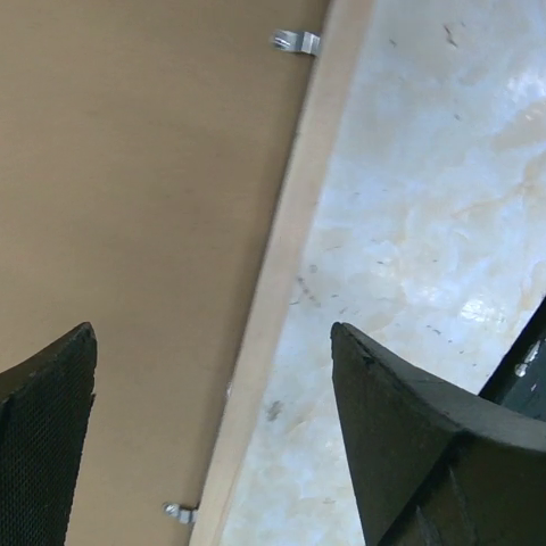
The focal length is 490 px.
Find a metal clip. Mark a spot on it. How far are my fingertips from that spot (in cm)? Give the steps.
Where the fingertips would meet: at (215, 337), depth: about 14.9 cm
Metal clip: at (296, 42), depth: about 20.2 cm
Ahead = object depth - fingertip depth = 20.2 - 14.9 = 5.3 cm
Right of the fingertips: about 3.4 cm
Down from the fingertips: about -11.5 cm
Total distance = sqrt(ahead^2 + right^2 + down^2) = sqrt(5.3^2 + 3.4^2 + (-11.5)^2) = 13.1 cm
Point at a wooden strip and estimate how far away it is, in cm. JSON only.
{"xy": [245, 381], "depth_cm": 24.2}
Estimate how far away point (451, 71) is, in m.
0.195
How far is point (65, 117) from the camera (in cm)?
22.8
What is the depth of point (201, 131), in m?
0.218
